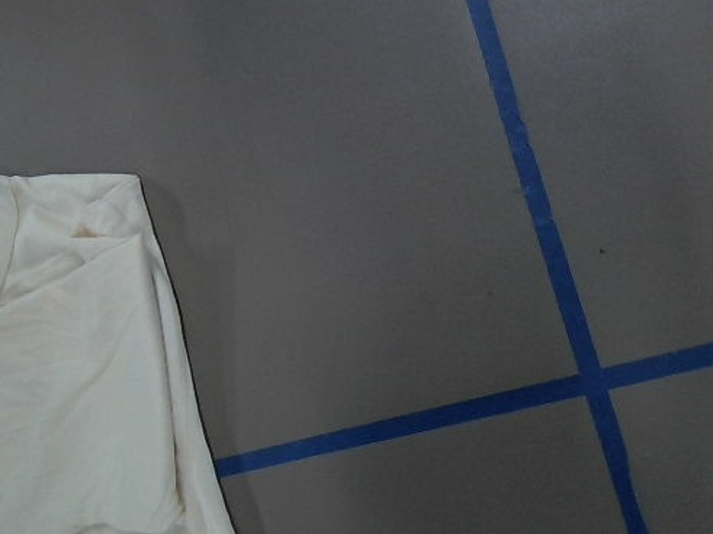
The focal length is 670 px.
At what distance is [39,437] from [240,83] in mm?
235

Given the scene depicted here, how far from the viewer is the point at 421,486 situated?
0.337 metres

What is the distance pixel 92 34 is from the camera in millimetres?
396

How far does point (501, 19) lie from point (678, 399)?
0.650 feet

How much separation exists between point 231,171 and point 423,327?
0.135 meters

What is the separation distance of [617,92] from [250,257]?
203 mm

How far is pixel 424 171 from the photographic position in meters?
0.339

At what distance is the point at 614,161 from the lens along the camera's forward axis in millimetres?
315

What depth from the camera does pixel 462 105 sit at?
335 mm

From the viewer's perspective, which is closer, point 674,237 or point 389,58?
point 674,237

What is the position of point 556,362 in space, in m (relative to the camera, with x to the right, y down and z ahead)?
(0.094, 0.045, 0.321)

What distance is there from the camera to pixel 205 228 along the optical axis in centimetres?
37.2

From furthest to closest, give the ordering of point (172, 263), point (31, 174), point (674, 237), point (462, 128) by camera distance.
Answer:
point (31, 174), point (172, 263), point (462, 128), point (674, 237)

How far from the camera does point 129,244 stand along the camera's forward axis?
1.151ft

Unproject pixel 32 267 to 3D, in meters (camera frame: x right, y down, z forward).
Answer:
(-0.193, 0.000, 0.398)

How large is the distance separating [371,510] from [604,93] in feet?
0.767

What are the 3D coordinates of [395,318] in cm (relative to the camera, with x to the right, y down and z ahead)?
(2.0, 2.6, 34.2)

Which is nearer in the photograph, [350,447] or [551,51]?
[551,51]

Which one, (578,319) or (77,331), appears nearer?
(578,319)

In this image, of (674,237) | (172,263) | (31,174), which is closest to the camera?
(674,237)

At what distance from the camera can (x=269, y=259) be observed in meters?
0.361

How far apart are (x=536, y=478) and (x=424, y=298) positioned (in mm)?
99

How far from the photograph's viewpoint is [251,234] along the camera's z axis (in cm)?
36.4
